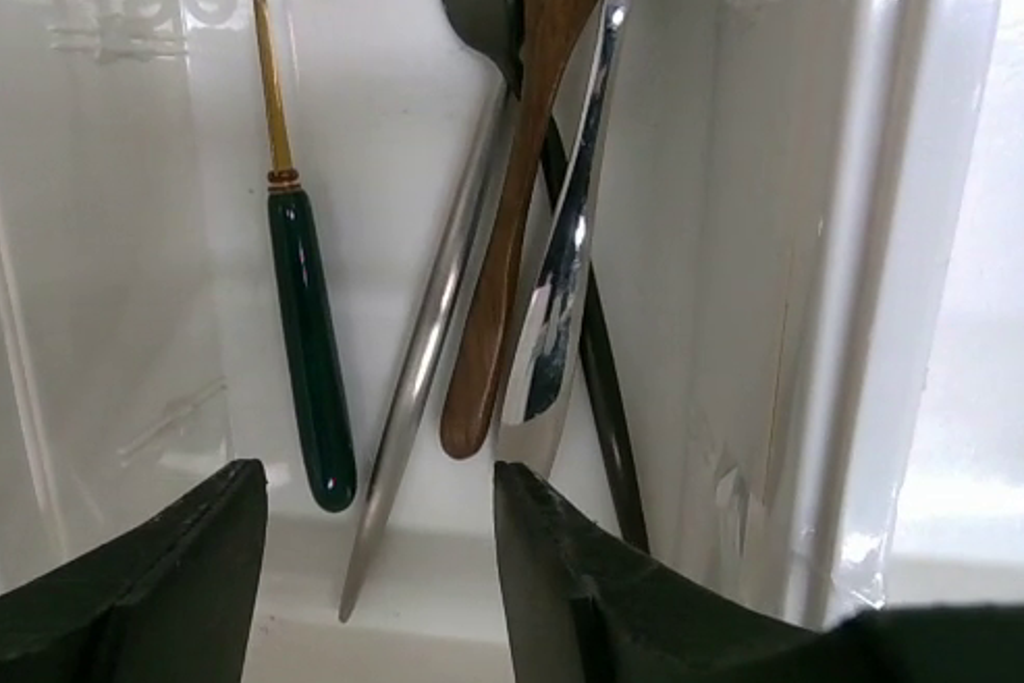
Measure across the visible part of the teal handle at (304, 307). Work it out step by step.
True size ≈ 8.5 cm
Edges: (285, 183), (337, 511)
Size in pixels = √((337 - 285)² + (511 - 183)²) = 332 px
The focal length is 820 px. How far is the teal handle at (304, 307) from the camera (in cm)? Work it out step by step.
Distance = focal length · true size / size in pixels = 820 · 8.5 / 332 = 21.0 cm
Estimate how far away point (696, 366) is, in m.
0.185
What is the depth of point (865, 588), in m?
0.104
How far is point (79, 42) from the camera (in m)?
0.159
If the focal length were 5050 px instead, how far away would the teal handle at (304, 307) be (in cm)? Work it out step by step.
Distance = focal length · true size / size in pixels = 5050 · 8.5 / 332 = 129.3 cm
